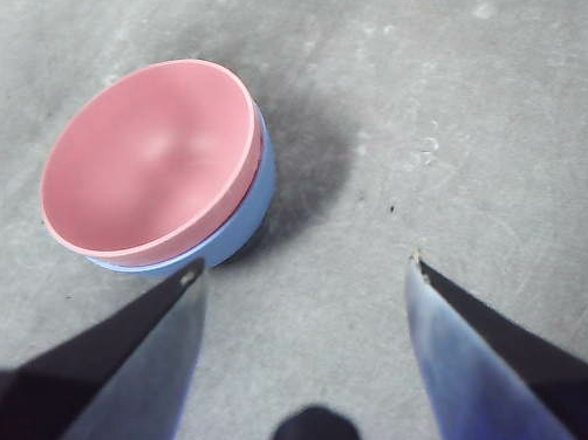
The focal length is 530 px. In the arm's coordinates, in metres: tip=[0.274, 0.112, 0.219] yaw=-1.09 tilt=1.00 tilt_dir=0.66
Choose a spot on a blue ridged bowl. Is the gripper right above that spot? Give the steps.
Blue ridged bowl: at (246, 212)
Going straight down, the gripper lands at: (399, 417)
Gap right in the image: about -0.073 m
Gap up in the image: about 0.101 m
Image right, in the arm's axes = (cos(yaw), sin(yaw)) = (cos(-1.09), sin(-1.09)) = (0.462, -0.887)
Image up, in the arm's axes = (-sin(yaw), cos(yaw)) = (0.887, 0.462)
Move = gap right * image right + gap up * image up = -0.073 * (0.462, -0.887) + 0.101 * (0.887, 0.462) = (0.056, 0.111) m
New position = tip + move = (0.274, 0.112) + (0.056, 0.111) = (0.330, 0.223) m
Distance to move = sqrt(0.056^2 + 0.111^2) = 0.124 m
Lined up (within 0.02 m)? 0.124 >= 0.02, so no
